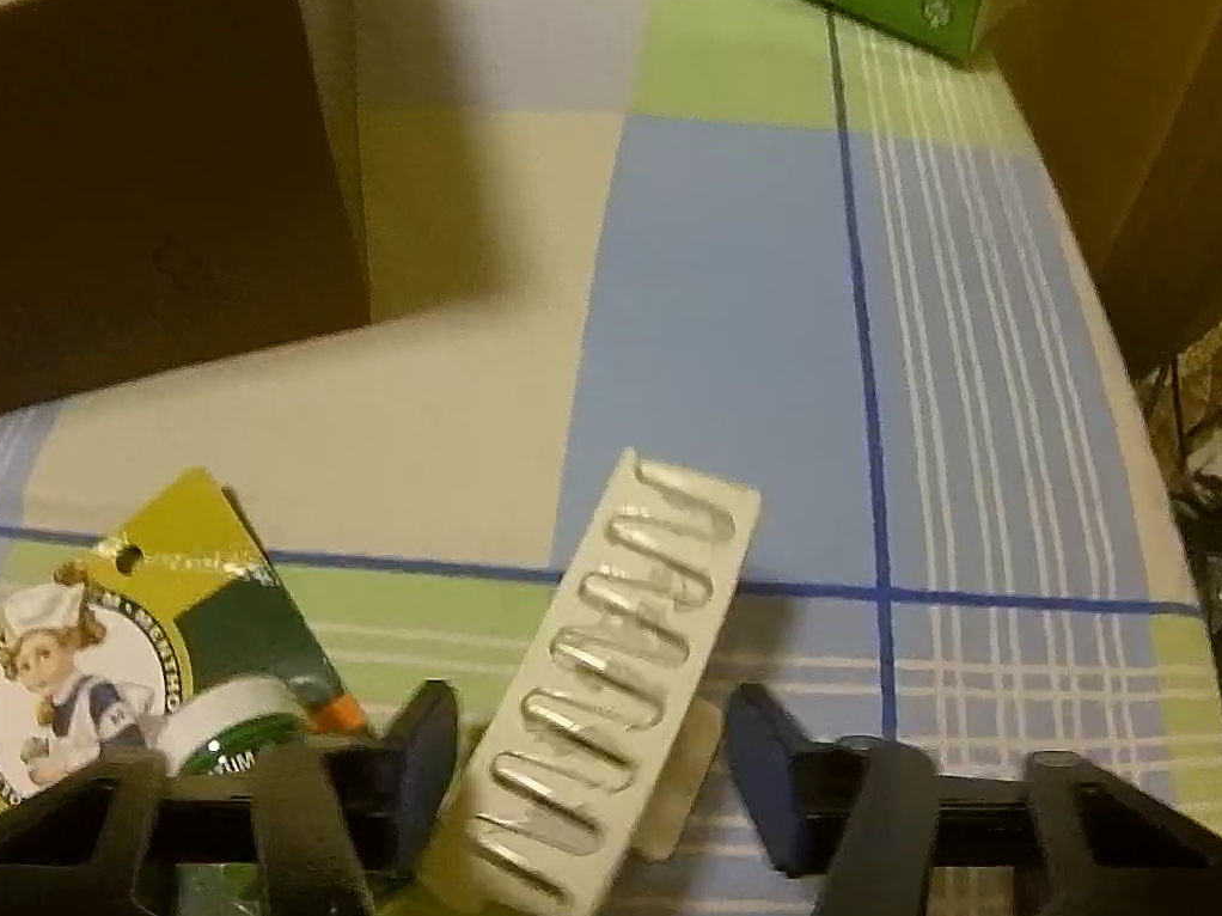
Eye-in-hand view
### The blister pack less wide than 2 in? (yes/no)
Yes

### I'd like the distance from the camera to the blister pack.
5 in, roughly.

